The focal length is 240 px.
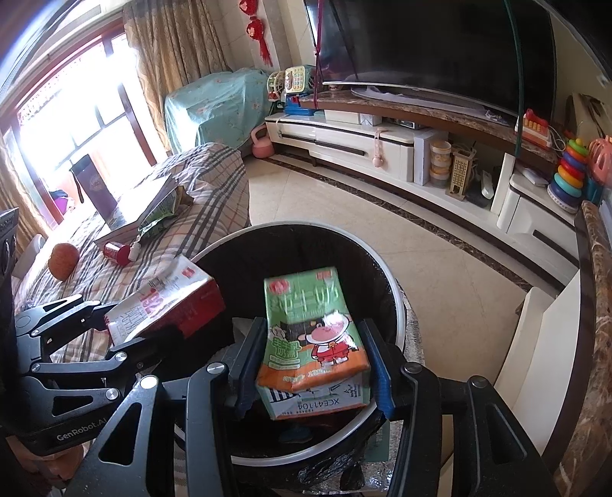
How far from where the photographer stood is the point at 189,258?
0.259m

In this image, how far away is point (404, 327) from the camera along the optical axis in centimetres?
12.7

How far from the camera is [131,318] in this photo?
11.8cm

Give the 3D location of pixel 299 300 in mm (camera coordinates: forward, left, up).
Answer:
(117, 6, -19)

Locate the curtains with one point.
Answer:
[172, 57]

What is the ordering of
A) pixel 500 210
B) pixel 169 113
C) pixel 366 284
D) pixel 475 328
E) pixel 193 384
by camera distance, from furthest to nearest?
pixel 169 113, pixel 500 210, pixel 475 328, pixel 366 284, pixel 193 384

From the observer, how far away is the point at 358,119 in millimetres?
969

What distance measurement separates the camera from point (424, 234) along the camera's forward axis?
86.1 cm

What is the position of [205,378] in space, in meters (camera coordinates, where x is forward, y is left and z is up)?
(0.070, 0.037, -0.041)

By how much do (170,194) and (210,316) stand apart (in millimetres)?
275

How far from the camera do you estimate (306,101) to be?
108.4cm

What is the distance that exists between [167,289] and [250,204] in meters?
1.191

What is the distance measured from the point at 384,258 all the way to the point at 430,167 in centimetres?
44.4

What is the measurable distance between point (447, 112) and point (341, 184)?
26.70 inches

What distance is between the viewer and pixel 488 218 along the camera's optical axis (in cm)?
70.3

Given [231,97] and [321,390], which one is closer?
[321,390]

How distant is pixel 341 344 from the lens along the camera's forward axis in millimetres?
94

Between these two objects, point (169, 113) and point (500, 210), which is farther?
point (169, 113)
